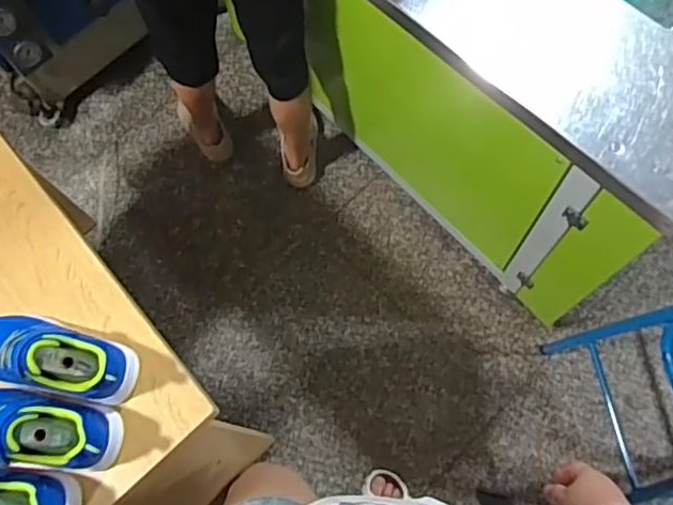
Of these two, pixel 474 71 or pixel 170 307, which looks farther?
pixel 170 307

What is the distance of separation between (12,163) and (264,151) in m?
0.90

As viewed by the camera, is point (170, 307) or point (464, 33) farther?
point (170, 307)

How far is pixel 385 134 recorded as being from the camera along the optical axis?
1435 millimetres

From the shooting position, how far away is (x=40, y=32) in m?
1.47

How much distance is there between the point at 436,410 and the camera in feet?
4.67

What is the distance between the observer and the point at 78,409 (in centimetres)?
65.3

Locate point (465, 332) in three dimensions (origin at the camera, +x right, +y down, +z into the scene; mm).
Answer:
(307, 187, 1469)

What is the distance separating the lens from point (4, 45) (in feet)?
4.62

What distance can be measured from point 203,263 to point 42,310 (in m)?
0.81

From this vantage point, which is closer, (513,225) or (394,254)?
(513,225)

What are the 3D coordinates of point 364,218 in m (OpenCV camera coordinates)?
(0.072, -0.090, 1.579)

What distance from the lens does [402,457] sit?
1398 millimetres

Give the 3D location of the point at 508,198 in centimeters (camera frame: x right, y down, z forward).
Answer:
(38.2, -12.2, 135.2)

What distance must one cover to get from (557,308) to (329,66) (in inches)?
30.61

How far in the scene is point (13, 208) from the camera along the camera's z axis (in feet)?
2.61

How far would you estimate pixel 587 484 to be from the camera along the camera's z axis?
2.254 feet

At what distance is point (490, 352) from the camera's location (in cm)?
145.1

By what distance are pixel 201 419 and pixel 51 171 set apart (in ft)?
4.14

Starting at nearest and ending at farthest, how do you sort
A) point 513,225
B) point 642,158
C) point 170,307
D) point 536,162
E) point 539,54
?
point 642,158
point 539,54
point 536,162
point 513,225
point 170,307

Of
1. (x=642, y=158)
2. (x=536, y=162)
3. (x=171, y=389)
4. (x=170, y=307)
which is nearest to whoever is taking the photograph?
(x=171, y=389)

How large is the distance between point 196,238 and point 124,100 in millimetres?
506

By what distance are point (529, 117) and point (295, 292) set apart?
0.81 m
